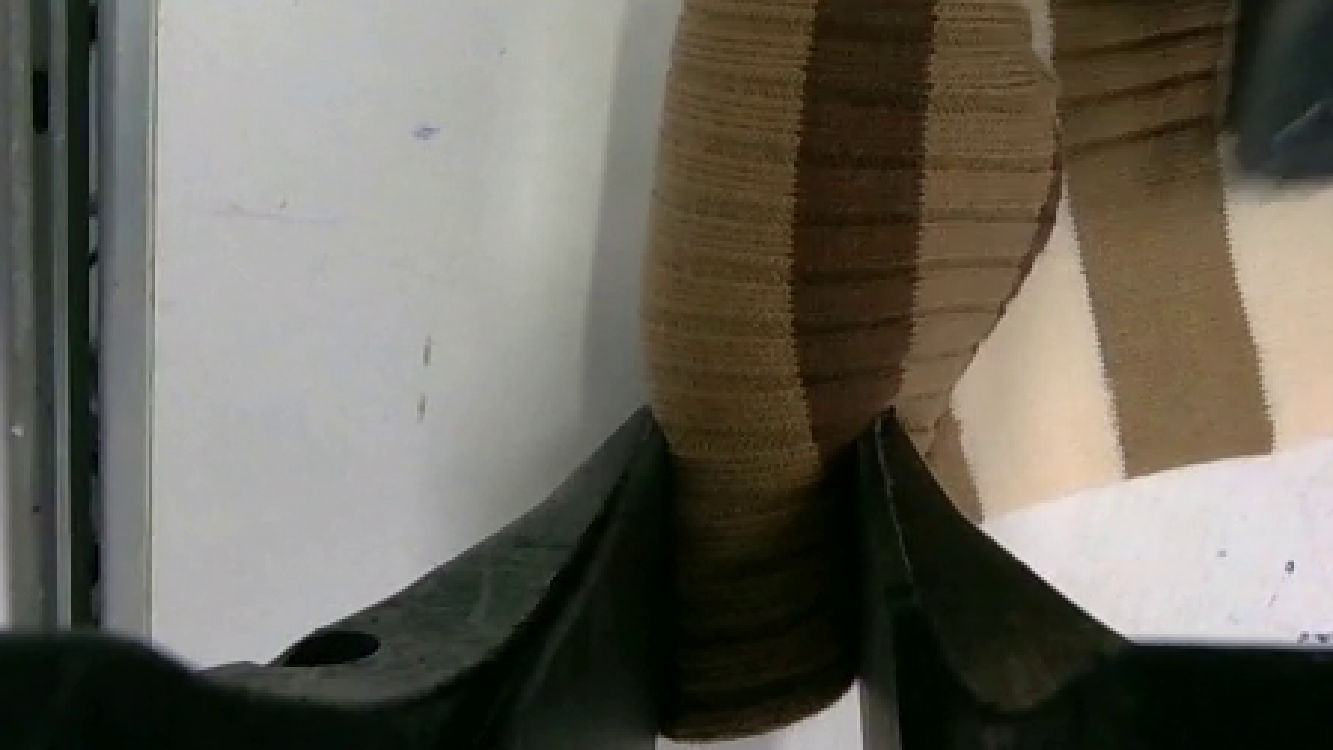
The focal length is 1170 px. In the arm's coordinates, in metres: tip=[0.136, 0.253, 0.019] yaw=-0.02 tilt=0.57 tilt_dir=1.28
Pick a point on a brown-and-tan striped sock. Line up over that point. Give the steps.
Brown-and-tan striped sock: pixel (864, 200)
Where the gripper would land: (765, 436)
Offset right in the image ≈ 0.008 m
Offset up in the image ≈ 0.035 m
Image right, in the arm's axes = (cos(yaw), sin(yaw)) = (cos(-0.02), sin(-0.02)) = (1.000, -0.020)
Image up, in the arm's axes = (-sin(yaw), cos(yaw)) = (0.020, 1.000)
Move = offset right × image right + offset up × image up = 0.008 × (1.000, -0.020) + 0.035 × (0.020, 1.000) = (0.009, 0.035) m
Goal = tip + move = (0.136, 0.253) + (0.009, 0.035) = (0.145, 0.288) m
Length of the move = √(0.009² + 0.035²) = 0.036 m
Lined up to begin with (within 0.02 m)? 0.036 ≥ 0.02, so no
